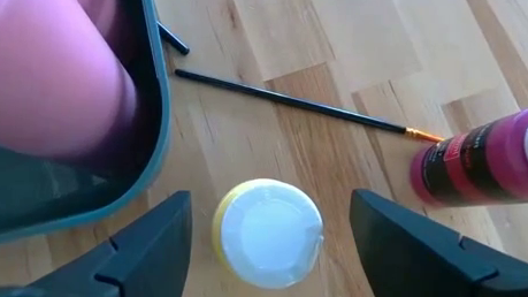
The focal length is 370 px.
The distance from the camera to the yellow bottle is 0.09 metres.
